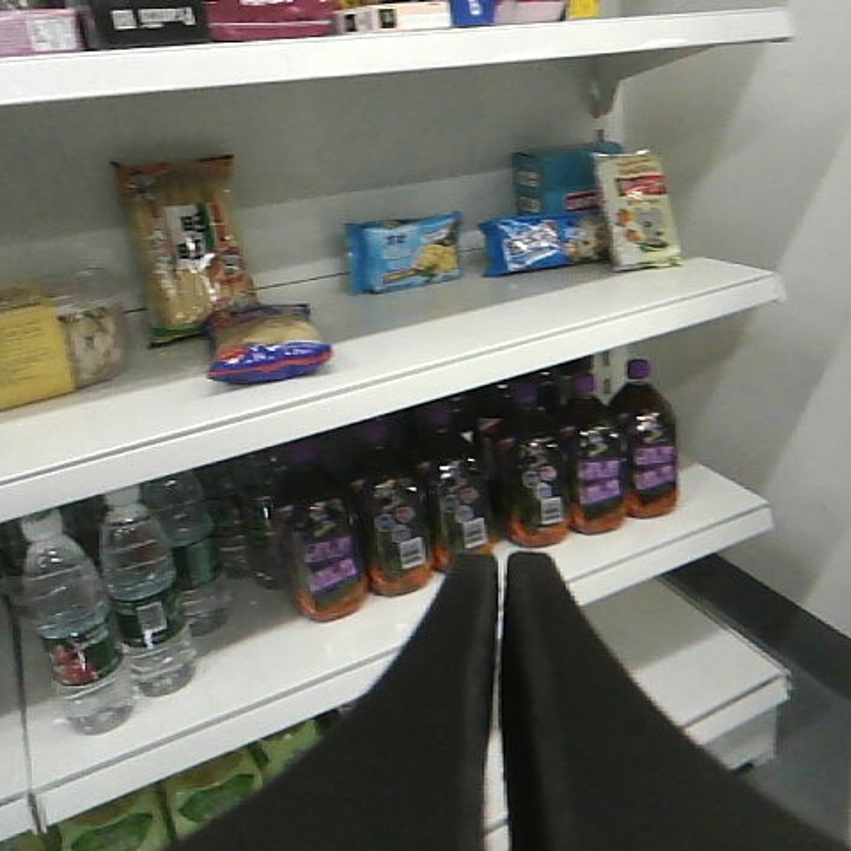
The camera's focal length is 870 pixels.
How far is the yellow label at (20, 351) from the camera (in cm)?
85.5
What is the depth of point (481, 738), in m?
0.07
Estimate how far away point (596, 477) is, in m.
1.06
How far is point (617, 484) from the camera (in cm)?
107.7
